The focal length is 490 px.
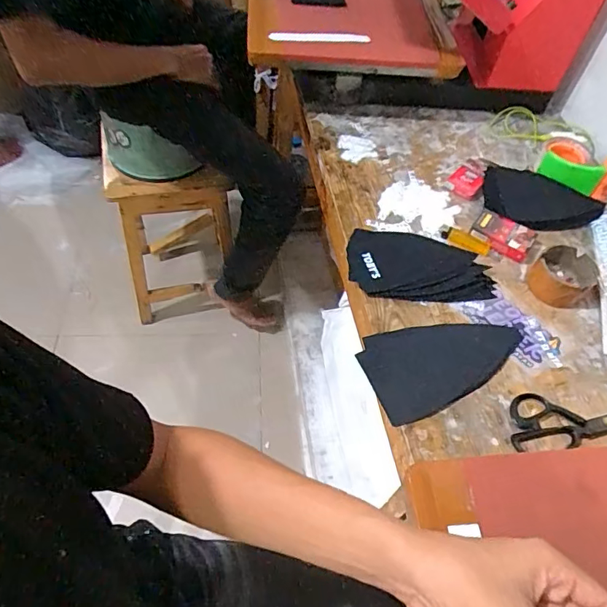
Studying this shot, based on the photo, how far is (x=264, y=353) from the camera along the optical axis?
146.8 cm

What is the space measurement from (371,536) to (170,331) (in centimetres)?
125.2

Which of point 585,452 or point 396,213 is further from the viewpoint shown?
point 396,213

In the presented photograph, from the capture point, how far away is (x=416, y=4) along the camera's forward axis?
1.057 meters

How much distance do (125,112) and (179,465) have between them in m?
0.920

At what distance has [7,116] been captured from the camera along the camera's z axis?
196.4cm

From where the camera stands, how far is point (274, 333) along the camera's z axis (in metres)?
1.472

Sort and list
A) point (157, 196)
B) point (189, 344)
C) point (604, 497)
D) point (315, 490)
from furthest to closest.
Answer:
point (189, 344), point (157, 196), point (604, 497), point (315, 490)

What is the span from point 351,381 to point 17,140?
1768mm

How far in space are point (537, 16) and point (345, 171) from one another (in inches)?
15.94

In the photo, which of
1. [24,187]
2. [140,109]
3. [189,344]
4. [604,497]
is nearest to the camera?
[604,497]

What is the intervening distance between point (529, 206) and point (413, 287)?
10.58 inches

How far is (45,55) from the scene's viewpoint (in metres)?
0.973

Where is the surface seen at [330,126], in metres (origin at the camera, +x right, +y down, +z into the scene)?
(0.052, -0.339, 0.928)

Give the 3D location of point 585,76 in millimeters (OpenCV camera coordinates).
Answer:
(531, -428, 915)

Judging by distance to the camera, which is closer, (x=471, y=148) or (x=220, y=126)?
(x=471, y=148)

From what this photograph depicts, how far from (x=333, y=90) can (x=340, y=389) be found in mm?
722

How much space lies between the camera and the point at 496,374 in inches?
24.88

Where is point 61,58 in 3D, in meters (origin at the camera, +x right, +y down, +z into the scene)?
(-0.493, -0.498, 0.986)

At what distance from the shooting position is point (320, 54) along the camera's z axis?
861 mm

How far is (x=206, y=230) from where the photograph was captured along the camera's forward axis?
1.626 m

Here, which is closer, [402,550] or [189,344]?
[402,550]

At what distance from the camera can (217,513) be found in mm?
396
